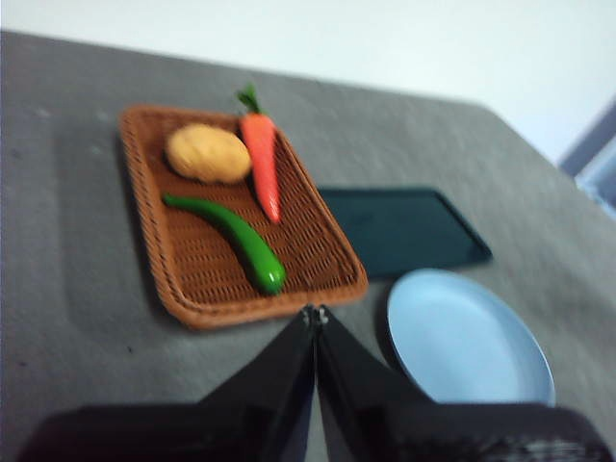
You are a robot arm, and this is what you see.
- To drag the wicker basket near <192, 288> away from the centre of the photo, which way should it be pulled, right or left?
Options: left | right
- left
- To slide the yellow-orange fruit near <208, 154> toward the centre of the photo, which side of it should you push on, right or left?
Options: right | left
- left
